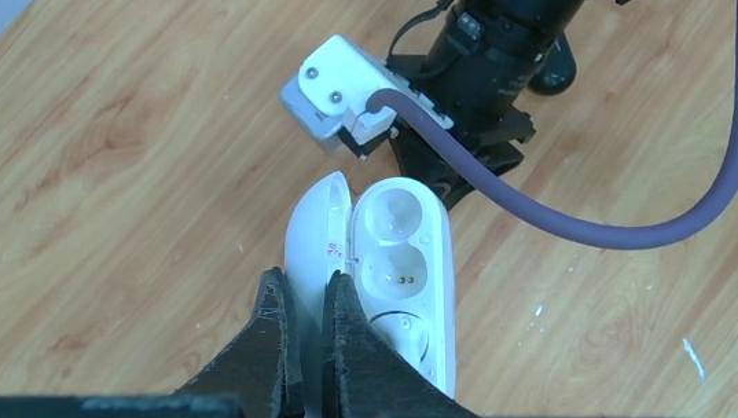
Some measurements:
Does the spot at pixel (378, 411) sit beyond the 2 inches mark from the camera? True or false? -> true
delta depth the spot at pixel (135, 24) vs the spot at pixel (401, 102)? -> About 8.6 inches further away.
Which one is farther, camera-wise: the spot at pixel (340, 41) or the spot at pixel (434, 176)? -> Probably the spot at pixel (434, 176).
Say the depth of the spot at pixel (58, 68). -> It's about 19.0 inches away.
